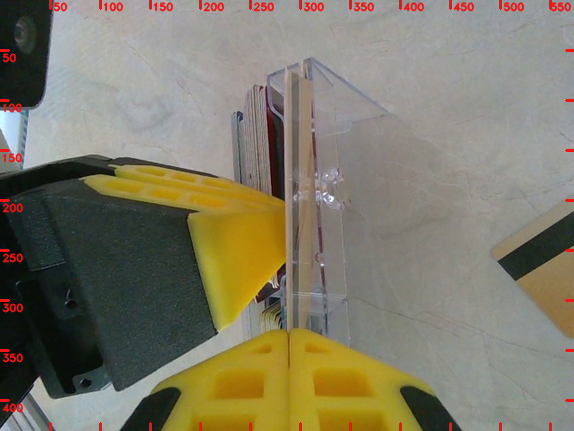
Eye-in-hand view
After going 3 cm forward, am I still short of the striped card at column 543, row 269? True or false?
true
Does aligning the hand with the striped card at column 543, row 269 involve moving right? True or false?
true
